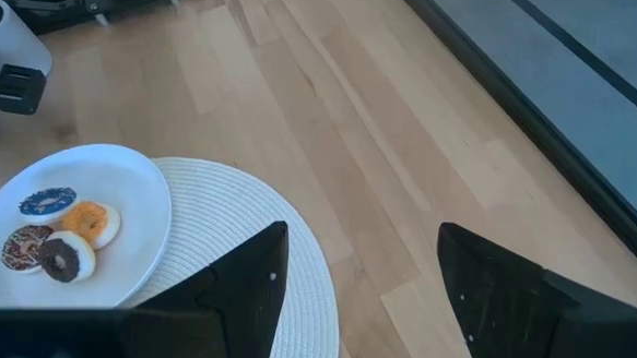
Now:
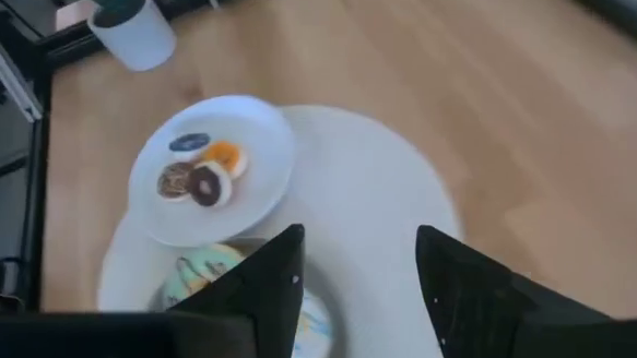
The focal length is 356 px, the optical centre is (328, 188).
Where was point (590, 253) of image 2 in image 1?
[454, 341]
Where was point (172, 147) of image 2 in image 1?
[24, 208]
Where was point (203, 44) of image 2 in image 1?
[84, 69]
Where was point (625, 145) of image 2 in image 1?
[495, 227]
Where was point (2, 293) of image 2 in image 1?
out of view
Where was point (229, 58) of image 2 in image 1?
[113, 91]
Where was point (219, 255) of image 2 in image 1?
hidden
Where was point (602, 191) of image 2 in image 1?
hidden
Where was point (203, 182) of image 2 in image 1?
[58, 256]
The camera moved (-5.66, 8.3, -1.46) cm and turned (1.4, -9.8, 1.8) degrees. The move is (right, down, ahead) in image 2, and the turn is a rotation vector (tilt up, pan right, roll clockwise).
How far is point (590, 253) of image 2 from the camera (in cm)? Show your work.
Match in image 1: (454, 341)
Lens distortion: small
With the camera's turn undone = (454, 341) rotated by (-1.4, 9.8, -1.8) degrees = (535, 359)
Parallax in y = 359 - 253 = 106 px
Pixels from centre = 359 - 188 = 171 px
Depth = (focal length · move down - pixels from centre · move ahead) / parallax = (356 · 8.3 - 171 · (-1.46)) / 106 = (2954.8 - (-249.66)) / 106 = 3204.46 / 106 = 30.2 cm
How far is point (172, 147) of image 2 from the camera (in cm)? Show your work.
Match in image 1: (24, 208)
Lens distortion: small
With the camera's turn undone = (24, 208) rotated by (-1.4, 9.8, -1.8) degrees = (117, 222)
Parallax in y = 222 - 147 = 75 px
Pixels from centre = 222 - 188 = 34 px
Depth = (focal length · move down - pixels from centre · move ahead) / parallax = (356 · 8.3 - 34 · (-1.46)) / 75 = (2954.8 - (-49.64)) / 75 = 3004.44 / 75 = 40.1 cm
